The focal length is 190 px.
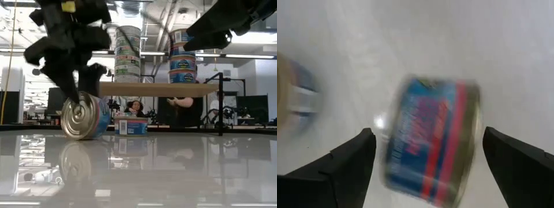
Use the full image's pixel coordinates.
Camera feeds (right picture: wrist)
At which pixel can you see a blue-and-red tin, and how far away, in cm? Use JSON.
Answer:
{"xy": [430, 141], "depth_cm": 9.8}

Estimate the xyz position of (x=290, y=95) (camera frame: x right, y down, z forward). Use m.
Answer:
(-0.097, -0.007, 0.142)

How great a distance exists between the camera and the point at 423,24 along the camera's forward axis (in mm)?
186

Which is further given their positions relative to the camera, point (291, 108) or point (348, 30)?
point (348, 30)

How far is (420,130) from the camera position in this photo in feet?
0.326

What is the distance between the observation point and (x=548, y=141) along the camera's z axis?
0.563ft

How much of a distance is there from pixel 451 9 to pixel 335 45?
12.2 centimetres

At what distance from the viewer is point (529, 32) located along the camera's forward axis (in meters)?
0.181

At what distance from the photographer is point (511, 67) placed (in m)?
0.179

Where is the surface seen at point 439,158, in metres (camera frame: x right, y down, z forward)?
(0.012, 0.028, 0.097)

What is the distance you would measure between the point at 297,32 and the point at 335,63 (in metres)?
0.054

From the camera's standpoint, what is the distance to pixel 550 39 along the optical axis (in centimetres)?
17.9

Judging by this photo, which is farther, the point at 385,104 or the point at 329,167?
the point at 385,104

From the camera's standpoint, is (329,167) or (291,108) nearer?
(329,167)

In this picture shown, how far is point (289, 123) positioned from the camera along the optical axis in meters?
0.143

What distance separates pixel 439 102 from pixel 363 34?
0.423ft

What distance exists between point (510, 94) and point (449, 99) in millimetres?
104

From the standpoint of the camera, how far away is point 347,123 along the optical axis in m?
0.182
